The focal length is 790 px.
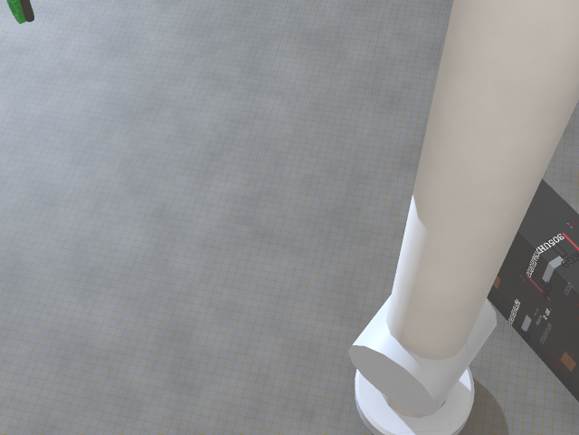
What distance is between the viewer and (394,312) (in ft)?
2.175

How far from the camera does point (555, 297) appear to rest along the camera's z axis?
0.788 metres

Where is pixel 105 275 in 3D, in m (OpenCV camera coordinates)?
(-0.232, 0.073, 0.985)

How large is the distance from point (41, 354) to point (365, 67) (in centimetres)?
59.3

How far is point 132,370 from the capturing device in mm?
915

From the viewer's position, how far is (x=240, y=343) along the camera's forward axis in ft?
3.029

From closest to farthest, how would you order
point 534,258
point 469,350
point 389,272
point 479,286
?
point 479,286 → point 469,350 → point 534,258 → point 389,272

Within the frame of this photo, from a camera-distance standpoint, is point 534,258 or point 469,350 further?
point 534,258

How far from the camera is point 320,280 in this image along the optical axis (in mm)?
961

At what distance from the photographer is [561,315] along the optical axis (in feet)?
2.614

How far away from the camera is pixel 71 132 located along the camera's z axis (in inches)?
43.88

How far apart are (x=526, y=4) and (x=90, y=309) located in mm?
744

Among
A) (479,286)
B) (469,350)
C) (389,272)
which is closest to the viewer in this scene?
(479,286)

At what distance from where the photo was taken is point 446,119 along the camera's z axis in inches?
16.79

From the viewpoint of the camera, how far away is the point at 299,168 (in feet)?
3.454

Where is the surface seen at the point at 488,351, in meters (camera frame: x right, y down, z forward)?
(0.224, 0.151, 0.898)

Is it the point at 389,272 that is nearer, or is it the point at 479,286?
the point at 479,286

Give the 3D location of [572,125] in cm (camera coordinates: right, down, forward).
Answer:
(37.5, -12.2, 105.8)

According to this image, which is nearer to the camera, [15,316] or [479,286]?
[479,286]

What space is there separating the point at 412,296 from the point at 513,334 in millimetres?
347

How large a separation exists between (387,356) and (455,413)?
18.5 centimetres

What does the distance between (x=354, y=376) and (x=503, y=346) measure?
173 millimetres
